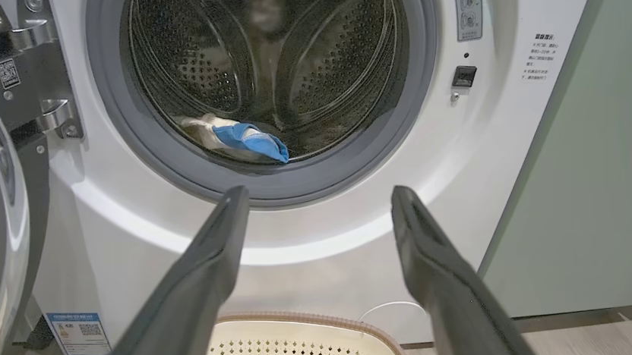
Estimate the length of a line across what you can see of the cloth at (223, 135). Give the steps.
True size ≈ 13.5 cm
Edge pixels: (180, 124), (288, 152)
Apparent size = √((288 - 180)² + (152 - 124)²) = 112 px
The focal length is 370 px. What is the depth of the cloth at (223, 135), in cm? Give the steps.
Distance from the camera = focal length × true size / apparent size = 370 × 13.5 / 112 = 44.6 cm
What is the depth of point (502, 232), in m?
0.481
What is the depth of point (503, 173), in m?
0.426
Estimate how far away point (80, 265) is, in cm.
42.9
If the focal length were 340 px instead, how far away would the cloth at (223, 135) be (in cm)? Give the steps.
Distance from the camera = focal length × true size / apparent size = 340 × 13.5 / 112 = 41.0 cm
